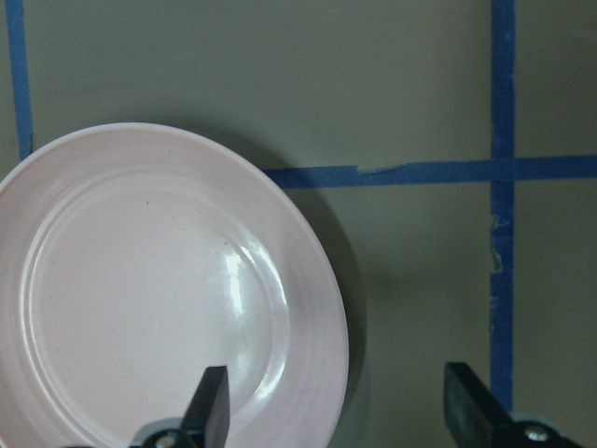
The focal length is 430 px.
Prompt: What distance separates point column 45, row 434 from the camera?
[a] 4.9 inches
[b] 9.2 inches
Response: [b]

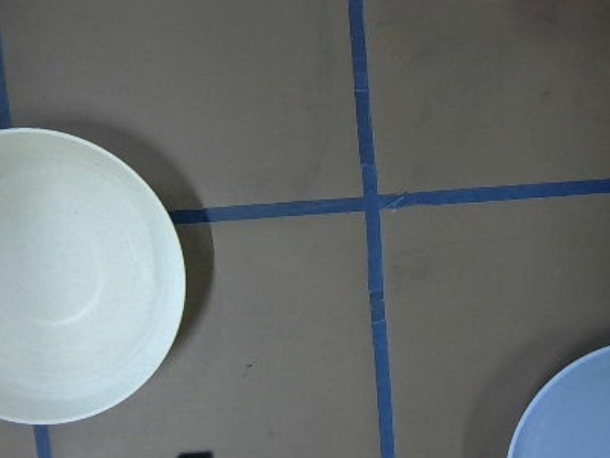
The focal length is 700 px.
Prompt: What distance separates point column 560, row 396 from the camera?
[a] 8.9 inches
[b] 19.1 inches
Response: [b]

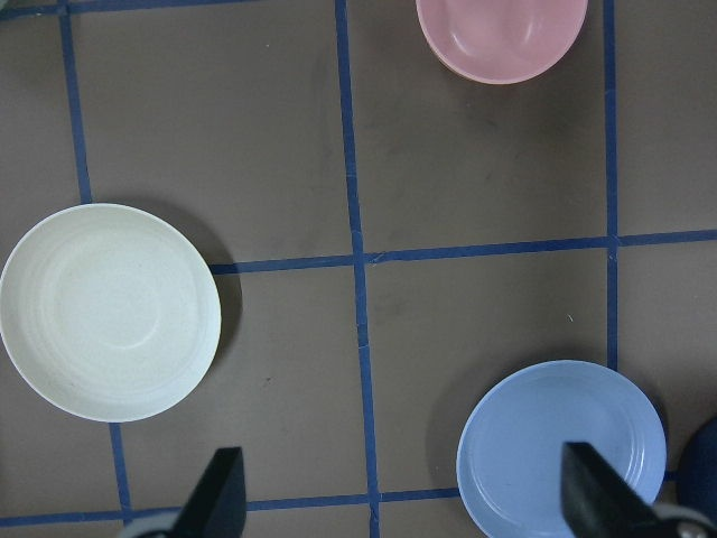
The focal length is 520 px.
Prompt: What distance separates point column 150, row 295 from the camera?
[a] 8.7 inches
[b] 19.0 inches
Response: [b]

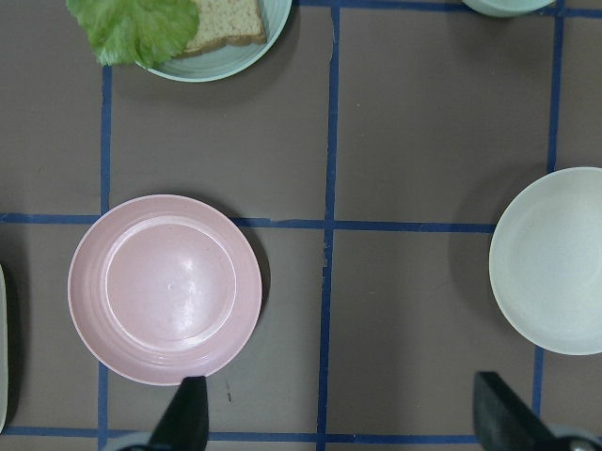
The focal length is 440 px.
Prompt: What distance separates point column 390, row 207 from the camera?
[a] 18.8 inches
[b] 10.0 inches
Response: [a]

